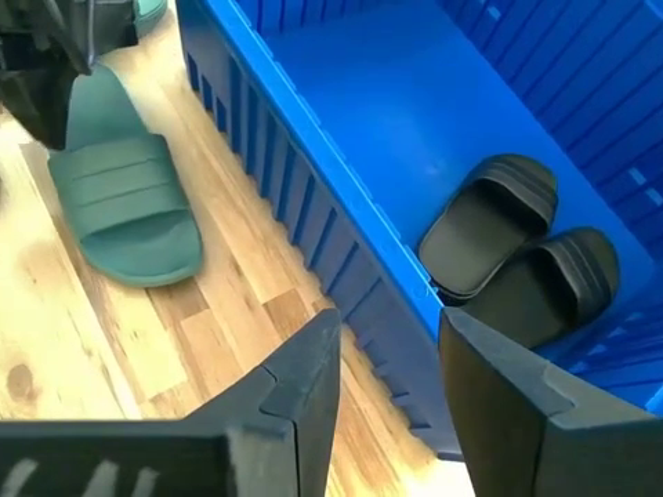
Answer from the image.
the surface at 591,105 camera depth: 52.1cm
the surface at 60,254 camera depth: 41.1cm
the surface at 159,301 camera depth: 41.6cm
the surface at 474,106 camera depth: 59.3cm
